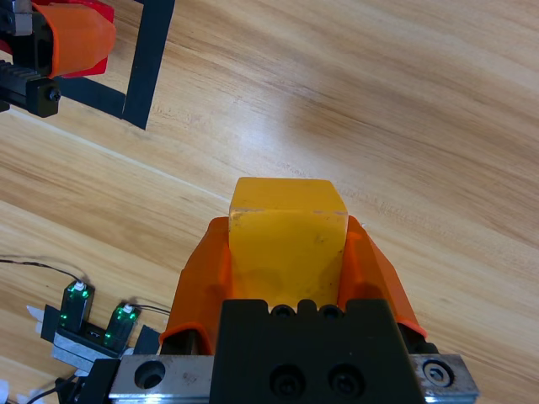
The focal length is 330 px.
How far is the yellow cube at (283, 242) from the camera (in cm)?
12.3
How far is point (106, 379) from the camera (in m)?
0.076
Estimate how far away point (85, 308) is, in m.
0.329
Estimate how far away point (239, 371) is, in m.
0.067
